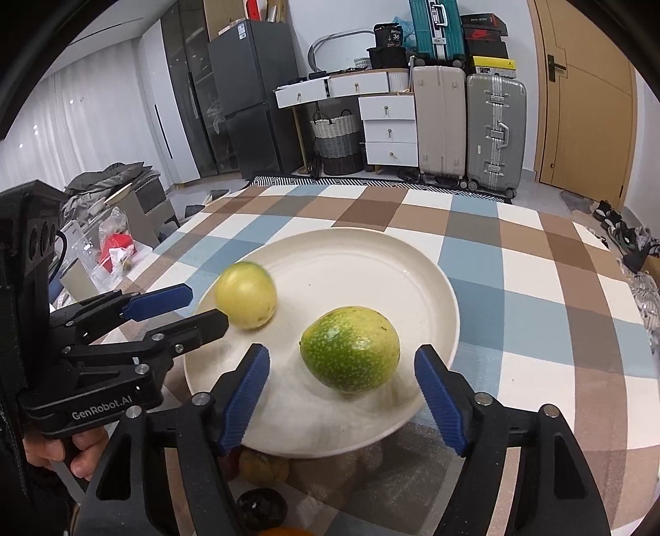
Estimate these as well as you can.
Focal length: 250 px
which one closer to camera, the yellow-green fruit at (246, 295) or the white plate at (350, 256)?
the yellow-green fruit
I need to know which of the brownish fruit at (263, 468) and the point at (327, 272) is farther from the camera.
the point at (327, 272)
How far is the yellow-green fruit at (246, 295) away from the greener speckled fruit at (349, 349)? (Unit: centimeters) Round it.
about 9 centimeters
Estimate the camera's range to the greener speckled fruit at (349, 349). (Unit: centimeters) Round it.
about 12 centimeters
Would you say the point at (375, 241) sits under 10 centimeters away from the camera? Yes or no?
no
